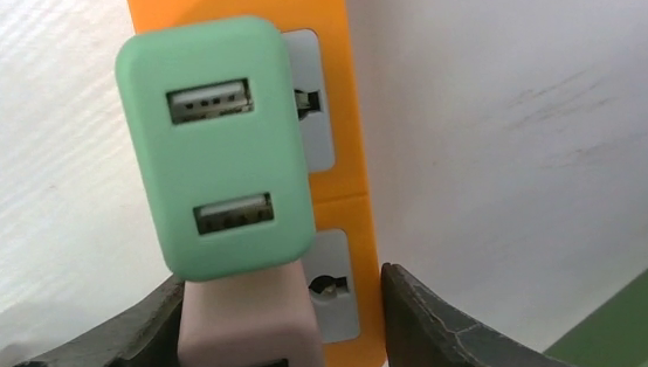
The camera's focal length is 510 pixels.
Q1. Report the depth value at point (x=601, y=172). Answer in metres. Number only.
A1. 0.164

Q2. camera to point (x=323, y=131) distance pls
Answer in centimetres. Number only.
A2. 12.3

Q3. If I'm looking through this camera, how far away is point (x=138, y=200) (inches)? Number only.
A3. 6.5

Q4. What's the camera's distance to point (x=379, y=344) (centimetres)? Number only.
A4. 14.1

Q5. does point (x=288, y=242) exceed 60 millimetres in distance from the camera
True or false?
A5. true

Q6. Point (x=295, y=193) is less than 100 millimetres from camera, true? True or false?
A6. true

